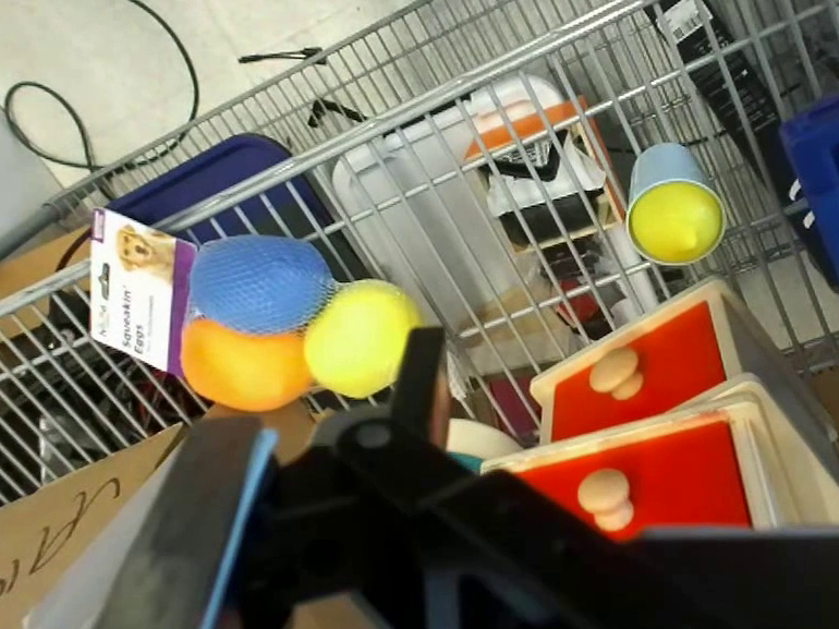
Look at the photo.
Question: Please work out how wide the yellow-filled cup is. Round it. Reply in plain English.
Answer: A gripper closing on the yellow-filled cup needs an opening of about 5 centimetres.

Question: depth from camera for the yellow-filled cup
Round it. Reply in plain English.
Answer: Relative to the camera, the yellow-filled cup sits at a depth of 39 centimetres.

